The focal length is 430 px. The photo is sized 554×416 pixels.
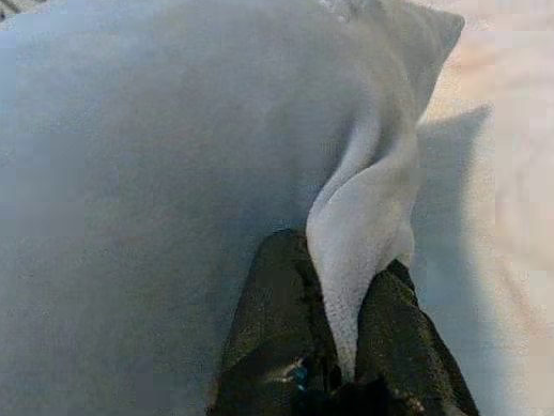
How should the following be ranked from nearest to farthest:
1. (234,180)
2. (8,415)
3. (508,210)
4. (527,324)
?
(8,415) < (234,180) < (527,324) < (508,210)

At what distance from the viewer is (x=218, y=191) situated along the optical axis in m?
0.092

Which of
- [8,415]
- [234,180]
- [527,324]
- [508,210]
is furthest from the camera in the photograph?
[508,210]

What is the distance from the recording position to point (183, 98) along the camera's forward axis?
0.326 feet

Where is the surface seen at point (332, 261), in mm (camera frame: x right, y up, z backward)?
(9, -9, -72)

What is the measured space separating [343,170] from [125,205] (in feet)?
0.149

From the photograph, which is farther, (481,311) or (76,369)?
(481,311)

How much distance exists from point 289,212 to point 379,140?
2.9cm

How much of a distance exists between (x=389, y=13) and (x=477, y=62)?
271 millimetres

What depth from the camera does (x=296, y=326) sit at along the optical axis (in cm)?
6.2

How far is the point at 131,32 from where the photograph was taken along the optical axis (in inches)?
4.39

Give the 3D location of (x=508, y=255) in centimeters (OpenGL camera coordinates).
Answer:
(13.3, -2.7, -24.8)

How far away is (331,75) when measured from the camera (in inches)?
4.46

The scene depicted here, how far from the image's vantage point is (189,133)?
95 millimetres

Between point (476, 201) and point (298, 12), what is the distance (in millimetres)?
206

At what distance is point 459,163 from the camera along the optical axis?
0.325 metres

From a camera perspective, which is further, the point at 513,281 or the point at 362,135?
the point at 513,281

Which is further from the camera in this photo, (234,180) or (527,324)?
(527,324)

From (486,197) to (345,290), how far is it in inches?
10.06

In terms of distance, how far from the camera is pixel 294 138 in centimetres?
10.2

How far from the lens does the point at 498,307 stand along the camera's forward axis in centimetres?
22.9

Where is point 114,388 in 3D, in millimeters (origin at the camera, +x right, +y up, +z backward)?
(-25, -28, -68)

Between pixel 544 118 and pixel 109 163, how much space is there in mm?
328
